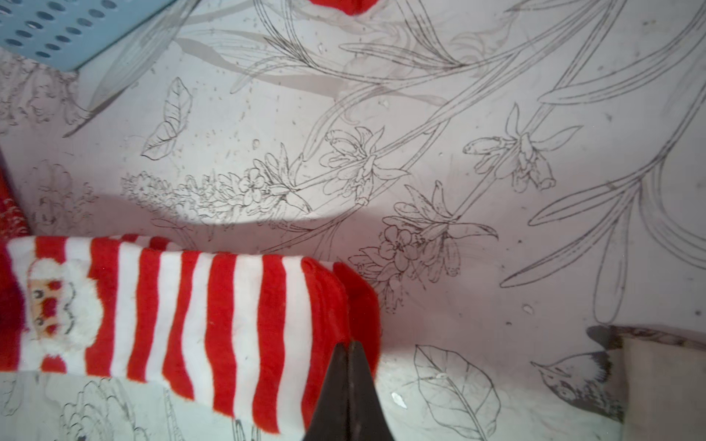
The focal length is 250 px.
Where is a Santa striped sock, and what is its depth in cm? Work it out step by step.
Position in the image: (226, 326)
Edge pixels: (176, 393), (196, 251)
Span in pixels = √((196 - 176)² + (393 - 251)²) = 143 px
True span ≈ 8.5 cm
Distance = focal length · true span / span in pixels = 250 · 8.5 / 143 = 14.9 cm
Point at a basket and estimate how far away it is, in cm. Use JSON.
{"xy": [57, 32], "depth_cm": 19.8}
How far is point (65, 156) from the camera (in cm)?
23.9
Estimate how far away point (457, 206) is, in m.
0.12
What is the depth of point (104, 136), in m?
0.22
